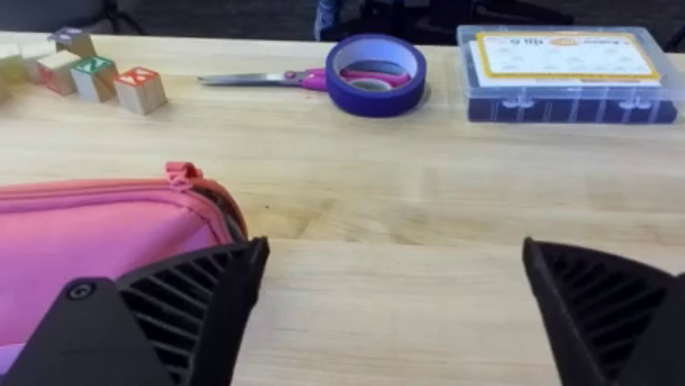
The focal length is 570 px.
A string stretched from the surface at (14,186) to the surface at (130,222) would measure 6.7 cm.
A string stretched from the surface at (376,142) to the surface at (281,141) would measure 8.3 cm.
A string stretched from the surface at (579,225) to the surface at (273,53) would measure 37.9 cm.
In camera coordinates, the surface at (376,142) has a depth of 49.5 cm.
